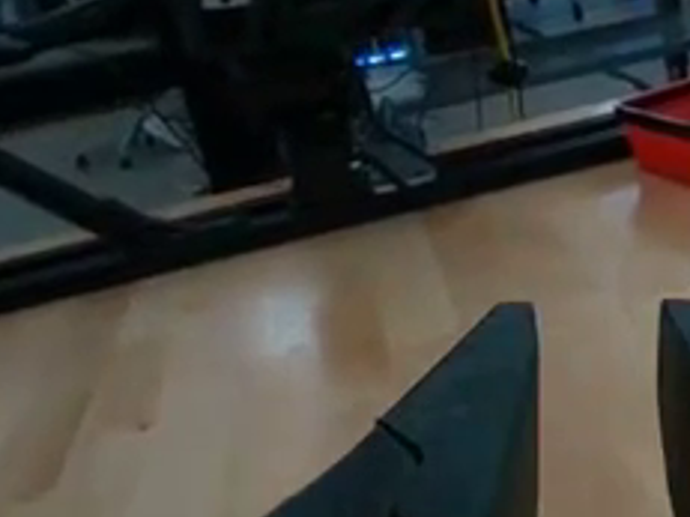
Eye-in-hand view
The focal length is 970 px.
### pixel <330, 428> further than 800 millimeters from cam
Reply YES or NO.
NO

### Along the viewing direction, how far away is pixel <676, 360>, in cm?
9.3 centimeters

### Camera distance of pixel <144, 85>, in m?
1.173 meters

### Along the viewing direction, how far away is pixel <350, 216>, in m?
0.772 meters

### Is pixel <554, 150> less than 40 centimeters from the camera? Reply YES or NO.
NO

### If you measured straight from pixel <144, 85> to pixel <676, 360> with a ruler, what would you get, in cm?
113.2 centimeters

